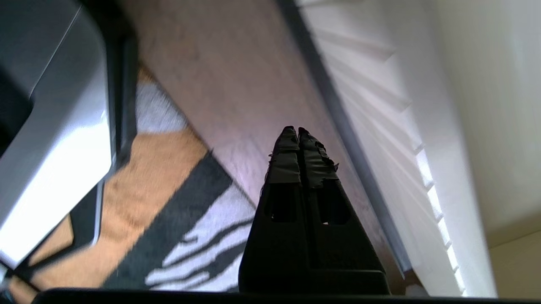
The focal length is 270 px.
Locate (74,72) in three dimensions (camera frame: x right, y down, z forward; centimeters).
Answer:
(-17.8, -7.3, 24.2)

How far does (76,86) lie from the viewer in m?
0.25

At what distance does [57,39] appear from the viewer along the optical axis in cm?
23.0

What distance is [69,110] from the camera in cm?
25.6

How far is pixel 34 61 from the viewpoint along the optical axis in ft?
0.77

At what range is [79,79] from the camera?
245mm

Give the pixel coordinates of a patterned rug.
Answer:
[168, 211]

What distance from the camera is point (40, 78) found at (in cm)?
24.2

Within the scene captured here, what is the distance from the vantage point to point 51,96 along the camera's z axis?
25.0cm

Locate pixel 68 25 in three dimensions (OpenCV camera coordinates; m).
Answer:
(-0.172, -0.108, 0.227)

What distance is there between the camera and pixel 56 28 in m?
0.23
